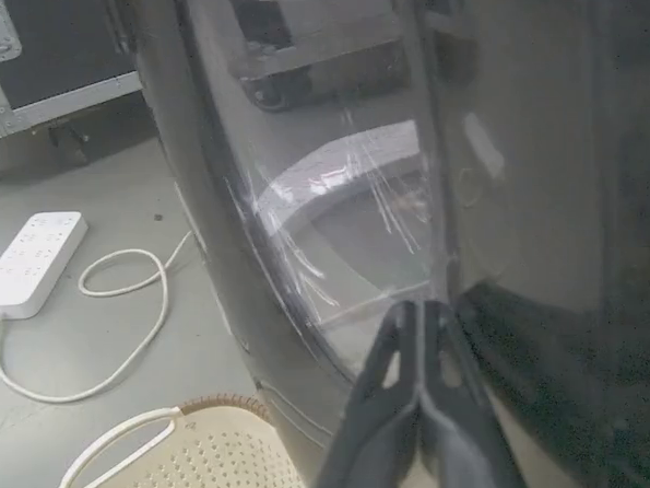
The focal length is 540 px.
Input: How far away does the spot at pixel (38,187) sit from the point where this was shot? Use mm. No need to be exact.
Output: 1186
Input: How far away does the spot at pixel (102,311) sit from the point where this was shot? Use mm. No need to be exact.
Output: 875
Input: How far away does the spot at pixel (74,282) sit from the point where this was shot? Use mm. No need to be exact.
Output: 938
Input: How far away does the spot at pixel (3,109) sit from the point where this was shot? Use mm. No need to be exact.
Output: 1038
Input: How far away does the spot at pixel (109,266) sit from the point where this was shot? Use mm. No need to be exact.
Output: 962
